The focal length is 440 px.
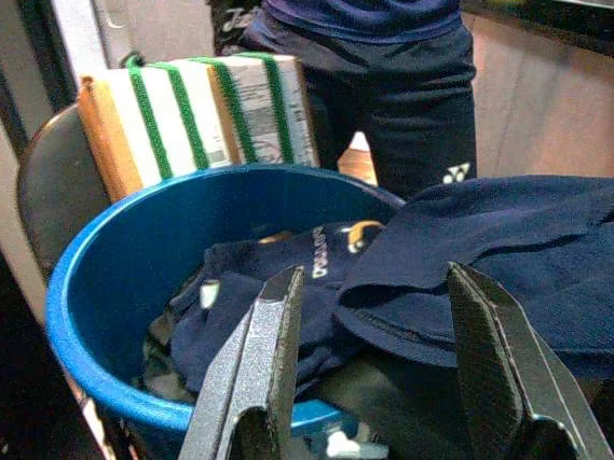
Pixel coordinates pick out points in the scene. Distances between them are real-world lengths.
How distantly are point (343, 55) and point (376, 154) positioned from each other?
0.629 feet

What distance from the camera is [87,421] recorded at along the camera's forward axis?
511mm

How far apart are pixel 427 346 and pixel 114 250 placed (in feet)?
0.936

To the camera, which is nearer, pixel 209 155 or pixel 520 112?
pixel 209 155

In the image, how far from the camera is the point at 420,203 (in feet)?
0.981

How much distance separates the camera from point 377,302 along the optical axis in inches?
9.78

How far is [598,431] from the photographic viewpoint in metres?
0.063

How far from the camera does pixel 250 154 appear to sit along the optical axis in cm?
50.8

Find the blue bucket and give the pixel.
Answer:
(104,292)

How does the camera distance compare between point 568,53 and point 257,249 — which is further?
point 568,53

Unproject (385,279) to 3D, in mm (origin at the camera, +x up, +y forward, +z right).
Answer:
(-28, 244, 44)

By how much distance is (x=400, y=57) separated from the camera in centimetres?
62.4

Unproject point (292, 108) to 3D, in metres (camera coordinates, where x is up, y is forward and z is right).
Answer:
(0.146, 0.527, -0.017)

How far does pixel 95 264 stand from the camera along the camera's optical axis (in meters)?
0.355

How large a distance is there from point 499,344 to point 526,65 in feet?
3.065

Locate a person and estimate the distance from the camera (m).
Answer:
(383,65), 0.624 m

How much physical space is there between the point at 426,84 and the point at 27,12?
0.723m

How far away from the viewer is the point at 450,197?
0.290m

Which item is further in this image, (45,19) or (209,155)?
(45,19)
